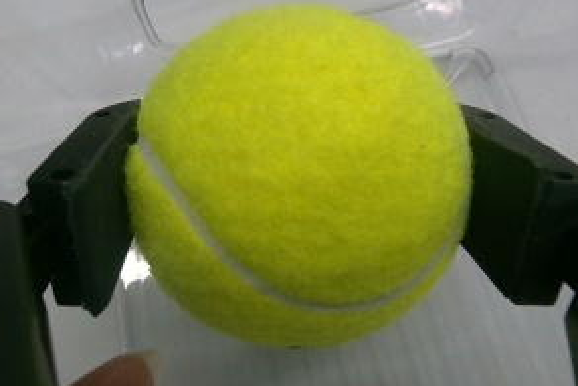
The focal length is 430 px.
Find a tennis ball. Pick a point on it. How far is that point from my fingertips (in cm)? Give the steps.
Where the fingertips would meet: at (279, 149), depth ≈ 10.8 cm
Tennis ball: at (297, 165), depth ≈ 7.2 cm
Forward = object depth - fingertip depth = 7.2 - 10.8 = -3.6 cm
Right of the fingertips ≈ 0.1 cm
Down from the fingertips ≈ 0.4 cm
Straight-line distance = sqrt(forward^2 + right^2 + down^2) = sqrt((-3.6)^2 + 0.1^2 + 0.4^2) = 3.6 cm
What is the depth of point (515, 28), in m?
0.166
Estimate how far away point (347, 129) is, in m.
0.072
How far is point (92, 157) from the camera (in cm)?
8.1
